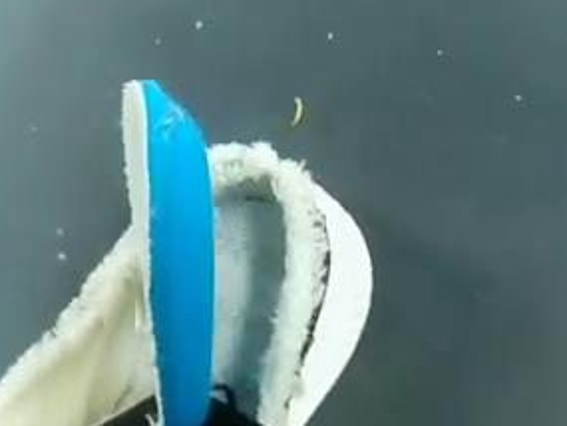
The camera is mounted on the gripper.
- camera to the point at column 80, row 130 distance pls
- about 21.8 cm
- camera to the point at column 450, row 106 distance pls
- about 15.7 cm
- camera to the point at column 490, row 253 distance pls
- about 14.3 cm
- camera to the point at column 484, row 371 distance pls
- about 13.5 cm
- camera to the point at column 502, row 110 distance pls
- about 15.0 cm
- camera to the point at column 74, row 62 distance pls
- about 23.3 cm
